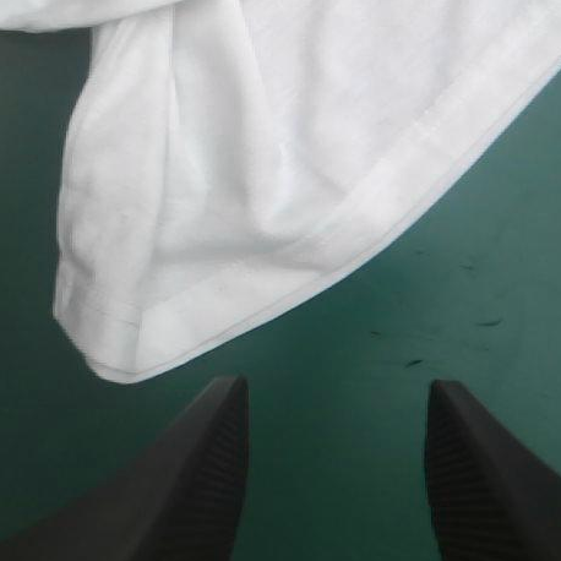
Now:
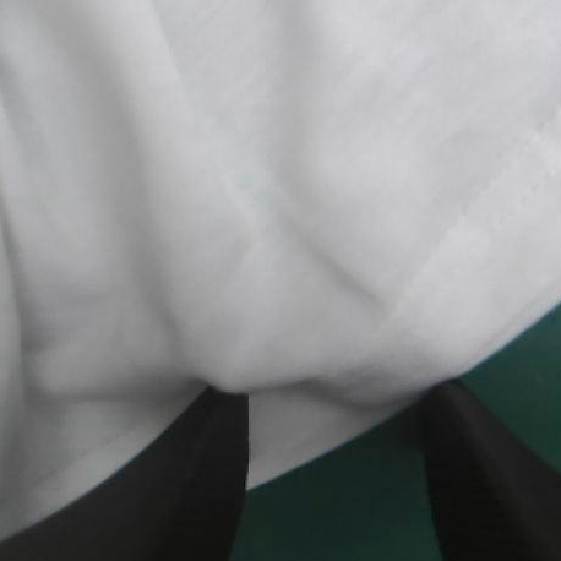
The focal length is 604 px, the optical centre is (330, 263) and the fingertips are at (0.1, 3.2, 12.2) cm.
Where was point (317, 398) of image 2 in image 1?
[304, 263]
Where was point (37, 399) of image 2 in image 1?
[157, 255]
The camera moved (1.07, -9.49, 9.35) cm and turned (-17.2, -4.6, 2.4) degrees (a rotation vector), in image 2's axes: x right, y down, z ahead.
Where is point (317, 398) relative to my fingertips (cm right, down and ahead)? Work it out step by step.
In image 1: (304, 263)
Lens distortion: small
With the camera's turn undone = (304, 263) rotated by (17.2, 4.6, -2.4) degrees = (349, 76)
Disparity in y = 76 − 398 = -322 px
Pixels from centre = 76 − 263 = -187 px
Depth = (focal length × move down − pixels from centre × move ahead) / disparity = (604 × (-9.49) − (-187) × 9.35) / (-322) = (-5731.96 − (-1748.45)) / (-322) = -3983.51 / (-322) = 12.4 cm
Right of the camera = (x − centre x) × depth / focal length = (317 − 330) × 12.4 / 604 = -0.3 cm
Down from the camera = (y − centre y) × depth / focal length = (398 − 263) × 12.4 / 604 = 2.8 cm
Offset = (right, down, depth) − fingertips = (-0.3, 2.8, 12.4) − (0.1, 3.2, 12.2) = (-0.4, -0.4, 0.2) cm
Between the fingers? yes
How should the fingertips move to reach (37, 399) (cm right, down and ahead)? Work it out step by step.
In image 1: (157, 255)
Lens distortion: small
With the camera's turn undone = (157, 255) rotated by (17.2, 4.6, -2.4) degrees = (198, 76)
Disparity in y = 76 − 399 = -323 px
Pixels from centre = 76 − 263 = -187 px
Depth = (focal length × move down − pixels from centre × move ahead) / disparity = (604 × (-9.49) − (-187) × 9.35) / (-323) = (-5731.96 − (-1748.45)) / (-323) = -3983.51 / (-323) = 12.3 cm
Right of the camera = (x − centre x) × depth / focal length = (37 − 330) × 12.3 / 604 = -6.0 cm
Down from the camera = (y − centre y) × depth / focal length = (399 − 263) × 12.3 / 604 = 2.8 cm
Offset = (right, down, depth) − fingertips = (-6.0, 2.8, 12.3) − (0.1, 3.2, 12.2) = (-6.1, -0.4, 0.1) cm
Between the fingers? no
